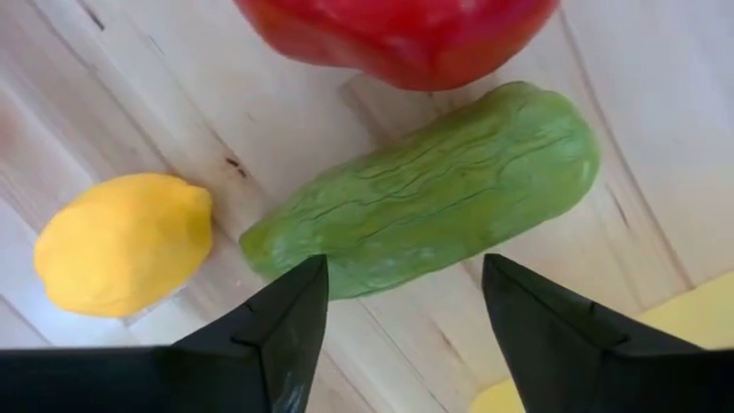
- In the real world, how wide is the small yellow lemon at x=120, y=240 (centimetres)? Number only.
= 4.6
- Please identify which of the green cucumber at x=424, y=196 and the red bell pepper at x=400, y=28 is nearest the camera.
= red bell pepper
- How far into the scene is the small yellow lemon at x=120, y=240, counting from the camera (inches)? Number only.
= 4.8
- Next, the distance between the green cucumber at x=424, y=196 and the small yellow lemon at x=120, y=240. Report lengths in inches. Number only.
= 4.0
